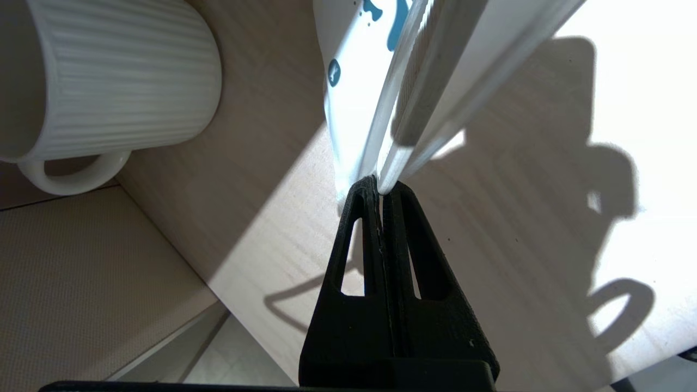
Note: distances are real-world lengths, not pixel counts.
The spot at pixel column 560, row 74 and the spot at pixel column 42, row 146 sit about 0.223 m from each other.
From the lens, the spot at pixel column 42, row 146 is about 0.150 m away.
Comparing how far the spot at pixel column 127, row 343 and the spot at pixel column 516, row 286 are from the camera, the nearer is the spot at pixel column 516, row 286.
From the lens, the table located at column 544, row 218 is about 0.164 m away.
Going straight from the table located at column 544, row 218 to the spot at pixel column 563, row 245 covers 0.016 m.
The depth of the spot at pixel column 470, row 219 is 0.176 m.
